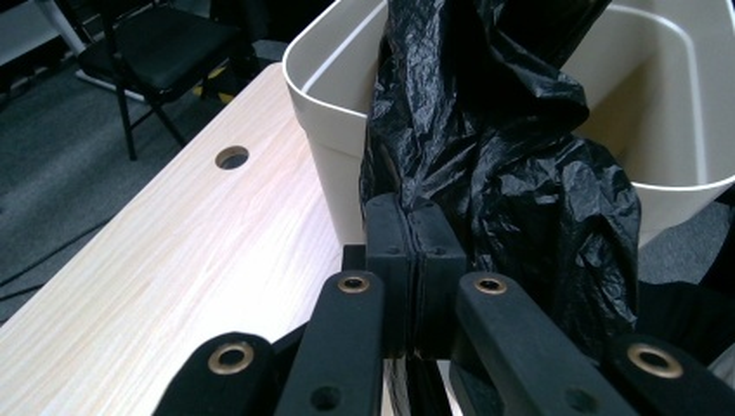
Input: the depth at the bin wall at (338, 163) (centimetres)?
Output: The bin wall at (338, 163) sits 17.0 cm from the camera.
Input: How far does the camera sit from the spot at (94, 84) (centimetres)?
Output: The distance between the lens and the spot at (94, 84) is 184.6 cm.
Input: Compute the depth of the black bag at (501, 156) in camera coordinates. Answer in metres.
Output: The estimated depth of the black bag at (501, 156) from the camera is 0.113 m.
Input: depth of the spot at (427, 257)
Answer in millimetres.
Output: The spot at (427, 257) sits 79 mm from the camera.
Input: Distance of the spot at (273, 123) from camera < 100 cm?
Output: Yes.
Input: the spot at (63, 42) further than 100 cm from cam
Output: Yes.
